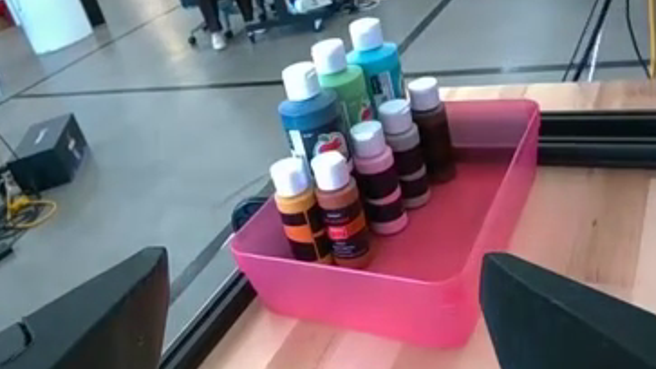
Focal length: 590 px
If the white cap located at (300, 84) were pushed sideways until it fit snugly against the brown bottle located at (431, 114), which way would it travel in the photo, left or right?
(1) right
(2) left
Answer: 1
If the brown bottle located at (431, 114) were moved halfway toward the white cap located at (300, 84), would it then be right of the white cap located at (300, 84) in the camera's view?
(1) no
(2) yes
Answer: 2
